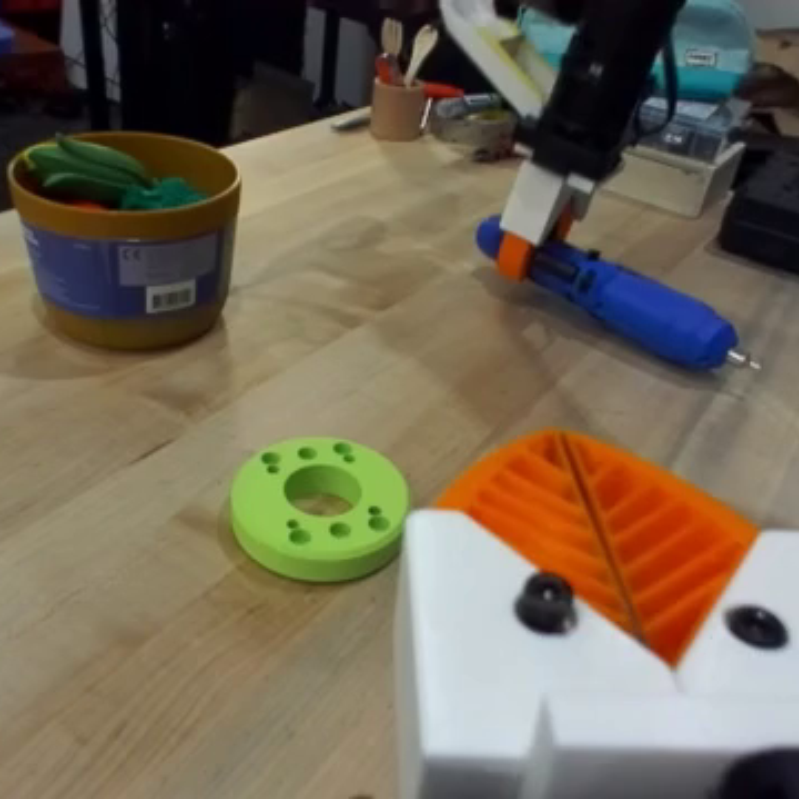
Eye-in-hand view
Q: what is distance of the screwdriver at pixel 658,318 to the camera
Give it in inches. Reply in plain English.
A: Measured from the camera, the screwdriver at pixel 658,318 is 20.4 in away.
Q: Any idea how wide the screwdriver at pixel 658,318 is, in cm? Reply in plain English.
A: Width-wise, the screwdriver at pixel 658,318 comes in at 4.3 cm.
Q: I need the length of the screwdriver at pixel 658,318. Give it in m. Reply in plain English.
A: The longest measurement of the screwdriver at pixel 658,318 is around 0.170 m.
